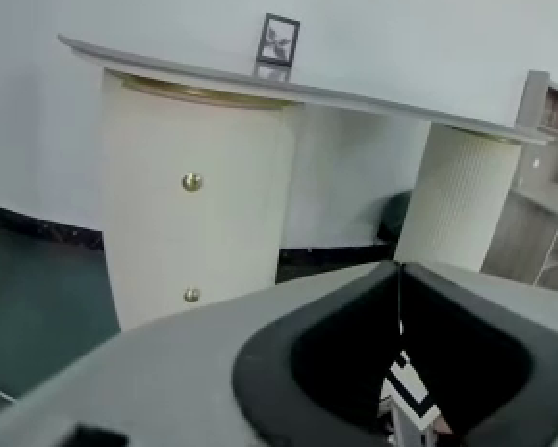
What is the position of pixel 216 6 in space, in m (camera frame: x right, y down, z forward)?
(-0.230, -0.593, 0.726)

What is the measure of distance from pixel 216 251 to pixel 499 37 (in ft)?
4.26

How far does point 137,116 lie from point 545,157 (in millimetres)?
1803

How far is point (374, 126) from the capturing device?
960 mm

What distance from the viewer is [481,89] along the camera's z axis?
91.1cm

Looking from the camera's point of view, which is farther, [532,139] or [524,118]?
[524,118]

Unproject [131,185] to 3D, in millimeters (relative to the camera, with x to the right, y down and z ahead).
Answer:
(-223, -45, 458)

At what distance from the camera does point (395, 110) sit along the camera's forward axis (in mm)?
426

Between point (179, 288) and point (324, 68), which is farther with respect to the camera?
point (324, 68)

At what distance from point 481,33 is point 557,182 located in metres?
1.11

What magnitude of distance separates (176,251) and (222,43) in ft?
2.01

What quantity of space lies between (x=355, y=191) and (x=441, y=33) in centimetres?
70.5

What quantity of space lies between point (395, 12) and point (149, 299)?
1045 mm

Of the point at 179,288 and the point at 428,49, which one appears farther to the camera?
the point at 428,49

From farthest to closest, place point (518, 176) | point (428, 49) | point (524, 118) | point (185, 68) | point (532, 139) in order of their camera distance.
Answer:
point (518, 176), point (524, 118), point (428, 49), point (532, 139), point (185, 68)

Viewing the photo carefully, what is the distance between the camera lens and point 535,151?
1104 millimetres

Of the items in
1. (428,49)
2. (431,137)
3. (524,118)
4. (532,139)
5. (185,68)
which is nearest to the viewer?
(185,68)

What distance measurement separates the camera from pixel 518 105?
0.96 metres

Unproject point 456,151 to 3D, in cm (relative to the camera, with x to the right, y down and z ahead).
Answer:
(43.4, -16.1, 61.4)

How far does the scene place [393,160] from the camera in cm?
104.1

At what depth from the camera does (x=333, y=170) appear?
1.03 m

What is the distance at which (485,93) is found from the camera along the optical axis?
3.019 ft

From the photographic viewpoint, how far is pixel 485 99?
93.4 cm
